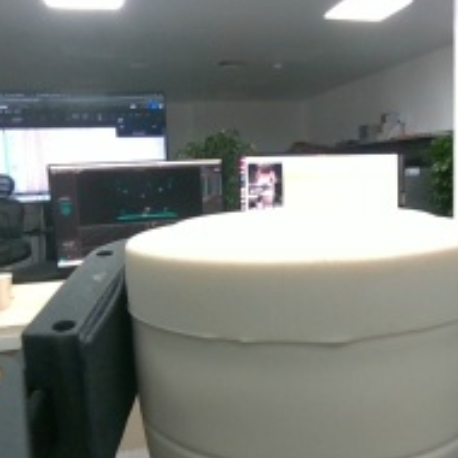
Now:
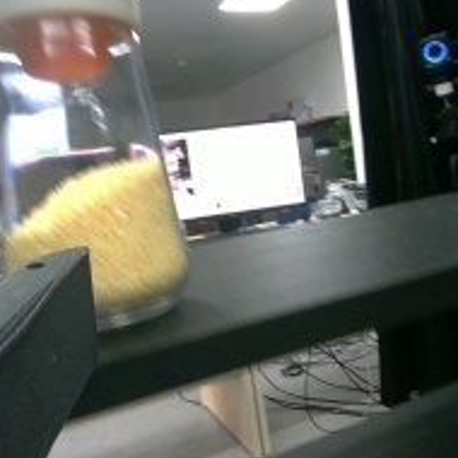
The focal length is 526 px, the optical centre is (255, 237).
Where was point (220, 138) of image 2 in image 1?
[318, 165]
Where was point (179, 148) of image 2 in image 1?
[273, 172]
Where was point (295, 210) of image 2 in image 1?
hidden
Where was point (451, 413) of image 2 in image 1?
out of view
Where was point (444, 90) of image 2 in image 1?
out of view
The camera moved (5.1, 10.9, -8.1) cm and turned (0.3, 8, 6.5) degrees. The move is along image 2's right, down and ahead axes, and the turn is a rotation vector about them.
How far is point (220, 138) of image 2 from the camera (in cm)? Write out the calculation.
In image 1: (318, 165)
Lens distortion: small
With the camera's turn undone = (318, 165) rotated by (-0.3, -8, -6.5) degrees = (236, 166)
Shift in y = 166 - 138 = 28 px
Pixels from centre = 166 - 237 = -71 px
Depth = (focal length * move down - pixels from centre * move ahead) / shift = (526 * 10.9 - (-71) * (-8.1)) / 28 = (5733.4 - 575.1) / 28 = 5158.3 / 28 = 184.2 cm
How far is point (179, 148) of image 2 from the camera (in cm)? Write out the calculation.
In image 1: (273, 172)
Lens distortion: small
With the camera's turn undone = (273, 172) rotated by (-0.3, -8, -6.5) degrees = (192, 177)
Shift in y = 177 - 148 = 29 px
Pixels from centre = 177 - 237 = -60 px
Depth = (focal length * move down - pixels from centre * move ahead) / shift = (526 * 10.9 - (-60) * (-8.1)) / 29 = (5733.4 - 486) / 29 = 5247.4 / 29 = 180.9 cm
